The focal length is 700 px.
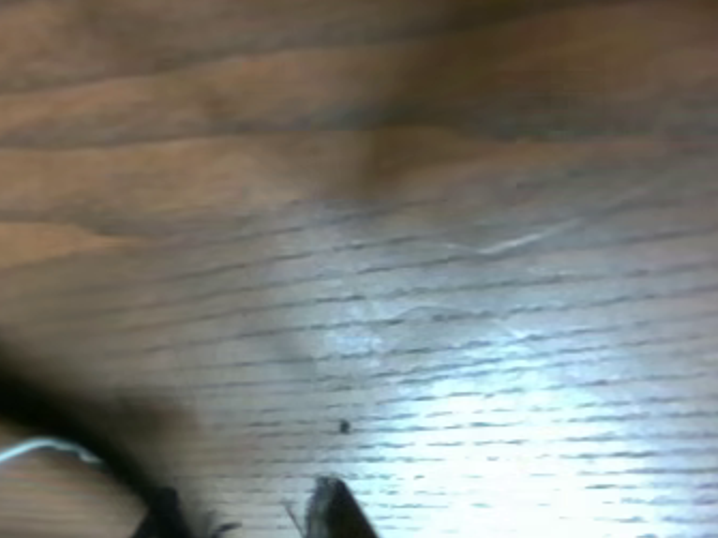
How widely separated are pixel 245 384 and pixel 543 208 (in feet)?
0.242

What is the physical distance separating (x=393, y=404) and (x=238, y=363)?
0.036m

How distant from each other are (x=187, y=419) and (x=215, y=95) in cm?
7.7

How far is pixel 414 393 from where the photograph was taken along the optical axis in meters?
0.149

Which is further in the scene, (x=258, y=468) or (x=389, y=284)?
(x=258, y=468)

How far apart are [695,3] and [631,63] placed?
0.037 ft

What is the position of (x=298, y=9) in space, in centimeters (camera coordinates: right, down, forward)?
(-1.1, -4.7, 13.0)

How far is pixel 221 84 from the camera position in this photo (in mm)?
137

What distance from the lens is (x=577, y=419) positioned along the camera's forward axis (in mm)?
143

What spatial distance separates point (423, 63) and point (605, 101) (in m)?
0.031

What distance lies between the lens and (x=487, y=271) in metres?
0.137

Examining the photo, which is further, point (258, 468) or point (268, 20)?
point (258, 468)

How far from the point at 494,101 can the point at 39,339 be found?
0.121 metres

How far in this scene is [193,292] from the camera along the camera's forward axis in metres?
0.153

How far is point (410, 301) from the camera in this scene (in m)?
0.143

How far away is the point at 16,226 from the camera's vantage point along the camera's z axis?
0.522 ft

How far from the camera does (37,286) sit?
16.3 cm

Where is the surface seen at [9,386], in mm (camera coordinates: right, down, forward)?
(-95, 32, 175)

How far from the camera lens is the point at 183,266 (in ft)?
0.499

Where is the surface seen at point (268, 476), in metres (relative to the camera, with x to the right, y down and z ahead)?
(-0.022, 0.050, 0.164)

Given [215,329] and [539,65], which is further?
[215,329]
